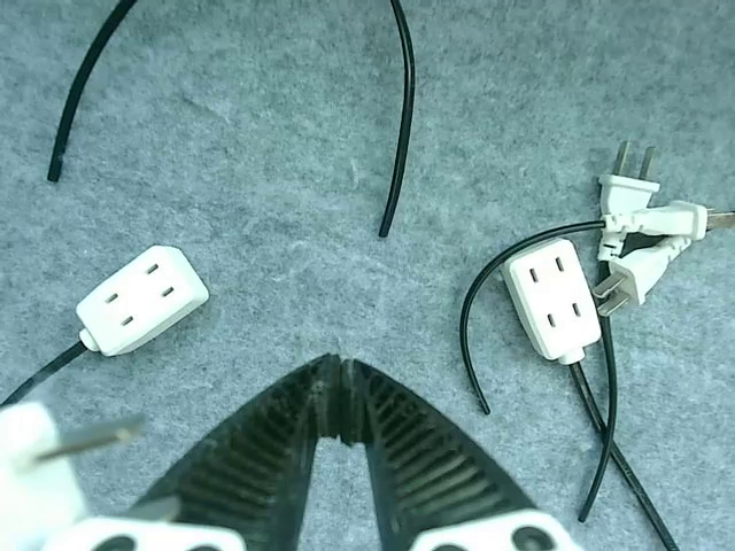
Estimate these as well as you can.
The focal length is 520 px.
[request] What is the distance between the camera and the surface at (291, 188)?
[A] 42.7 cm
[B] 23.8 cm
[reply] B
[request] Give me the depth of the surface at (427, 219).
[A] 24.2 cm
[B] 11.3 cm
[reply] A
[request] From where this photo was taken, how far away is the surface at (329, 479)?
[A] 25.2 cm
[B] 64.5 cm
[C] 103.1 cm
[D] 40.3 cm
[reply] A
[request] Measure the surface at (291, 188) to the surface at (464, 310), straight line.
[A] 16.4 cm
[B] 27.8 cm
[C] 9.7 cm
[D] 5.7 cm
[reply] C
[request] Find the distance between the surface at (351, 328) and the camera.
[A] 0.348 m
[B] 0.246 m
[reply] B
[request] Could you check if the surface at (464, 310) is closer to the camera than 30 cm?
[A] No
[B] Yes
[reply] B
